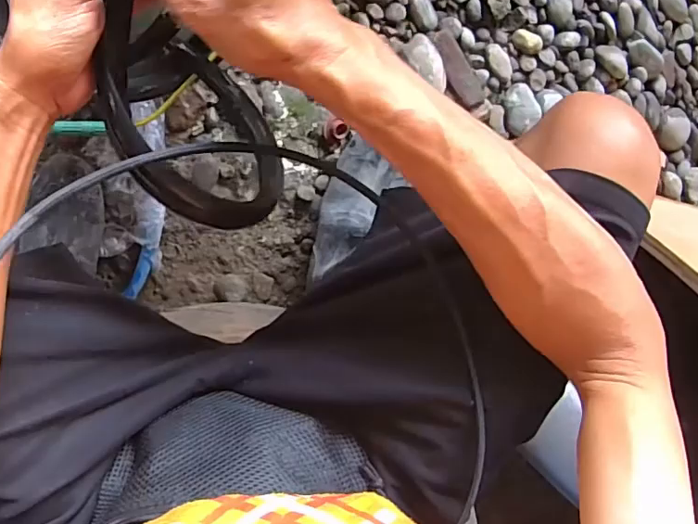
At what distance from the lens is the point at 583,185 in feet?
1.121

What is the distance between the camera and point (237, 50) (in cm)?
24.9

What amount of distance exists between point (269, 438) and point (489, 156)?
8.82 inches

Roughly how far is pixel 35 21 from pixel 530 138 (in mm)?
322

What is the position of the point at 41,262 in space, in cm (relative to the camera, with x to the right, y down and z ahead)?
(-22.2, 0.1, 37.0)

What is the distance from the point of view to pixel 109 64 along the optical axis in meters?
0.274

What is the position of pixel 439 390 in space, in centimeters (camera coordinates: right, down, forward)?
(6.1, 8.0, 35.8)

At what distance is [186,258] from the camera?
712 mm

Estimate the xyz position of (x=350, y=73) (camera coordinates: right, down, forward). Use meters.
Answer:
(0.004, -0.086, 0.256)

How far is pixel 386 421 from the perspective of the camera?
37.5cm

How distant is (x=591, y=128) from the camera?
1.123 feet

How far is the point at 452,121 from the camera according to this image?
0.274 metres

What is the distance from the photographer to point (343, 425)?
39.2 centimetres

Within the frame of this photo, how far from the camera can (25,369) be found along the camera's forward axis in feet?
1.066
